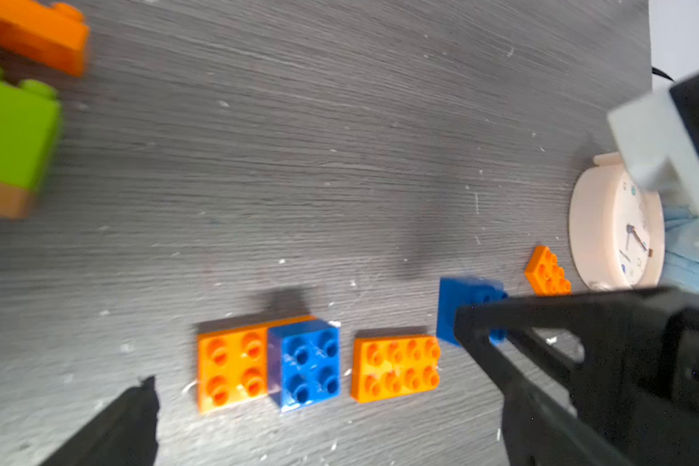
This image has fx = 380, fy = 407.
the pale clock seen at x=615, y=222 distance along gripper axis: 0.236 meters
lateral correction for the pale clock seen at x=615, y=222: right
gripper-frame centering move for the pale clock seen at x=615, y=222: right by 0.271 meters, down by 0.088 meters
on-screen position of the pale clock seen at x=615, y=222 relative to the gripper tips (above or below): above
